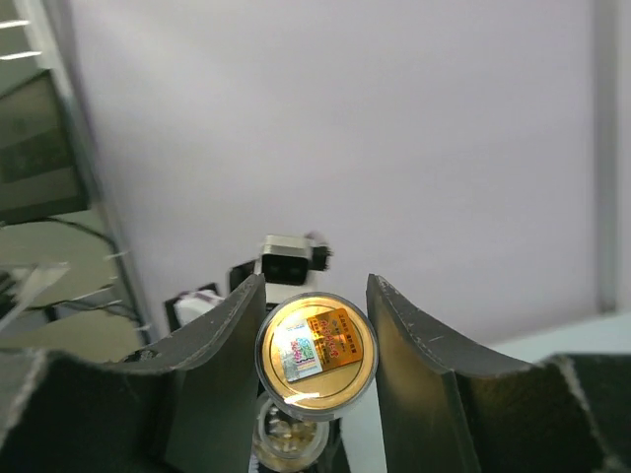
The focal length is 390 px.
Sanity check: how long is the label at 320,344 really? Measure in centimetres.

2.6 cm

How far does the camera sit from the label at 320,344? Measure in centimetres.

13.0 cm

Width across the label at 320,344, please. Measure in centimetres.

1.8 cm

